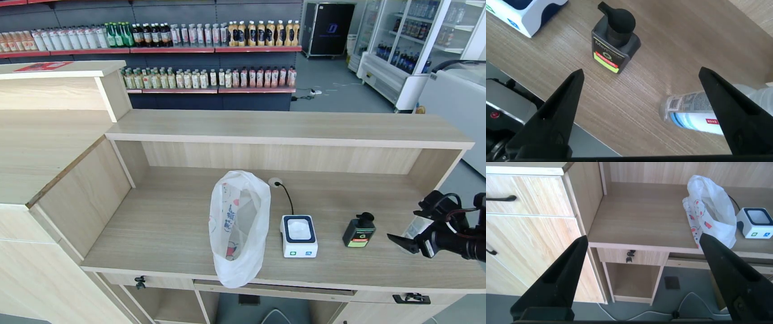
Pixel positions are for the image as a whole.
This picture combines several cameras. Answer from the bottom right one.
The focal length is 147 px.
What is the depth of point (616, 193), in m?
0.678
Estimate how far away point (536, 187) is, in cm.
35.7
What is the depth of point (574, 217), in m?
0.420
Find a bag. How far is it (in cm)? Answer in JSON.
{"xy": [710, 207], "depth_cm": 56.1}
